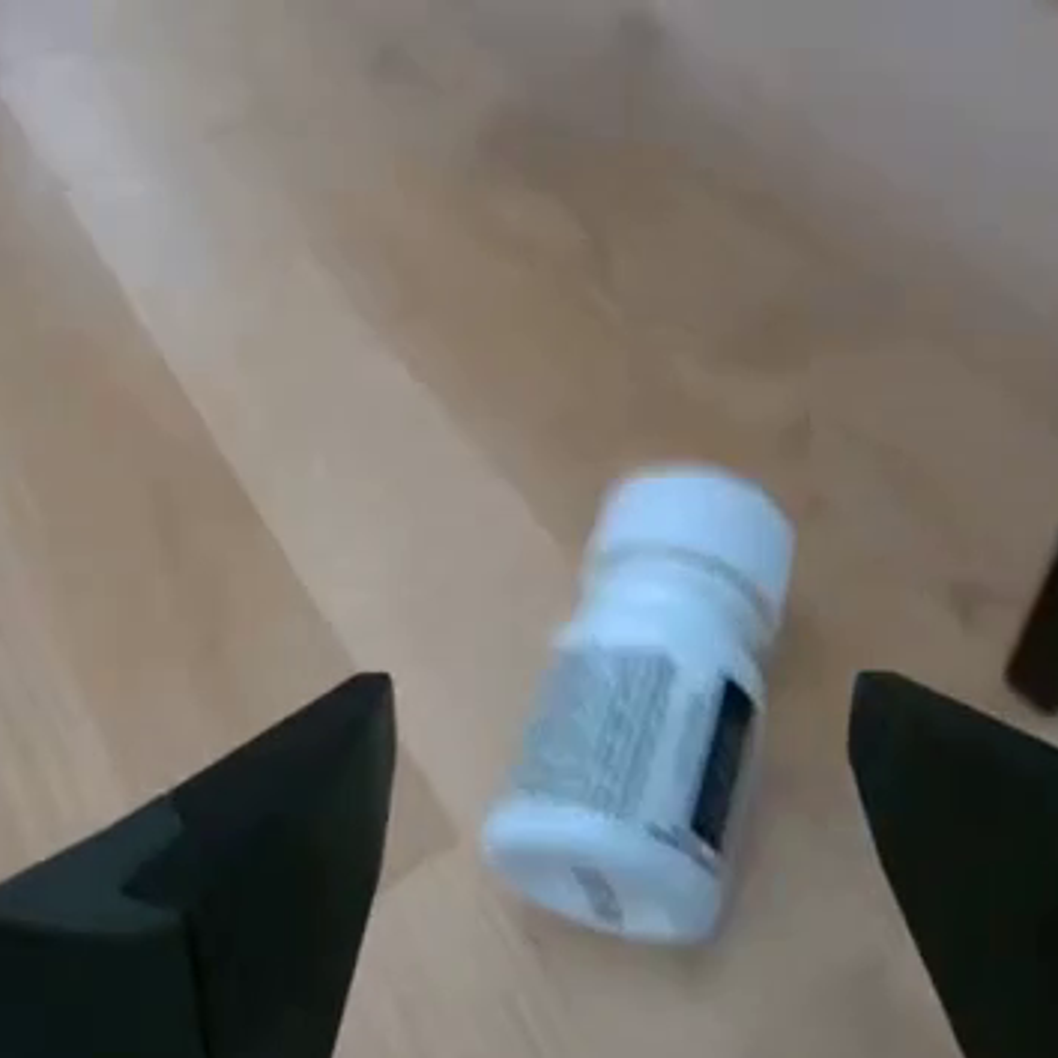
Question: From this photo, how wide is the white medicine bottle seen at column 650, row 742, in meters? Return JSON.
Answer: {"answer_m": 0.031}

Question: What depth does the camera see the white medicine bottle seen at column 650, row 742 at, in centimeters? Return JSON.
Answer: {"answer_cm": 13.2}

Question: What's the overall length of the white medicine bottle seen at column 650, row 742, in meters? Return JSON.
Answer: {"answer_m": 0.074}

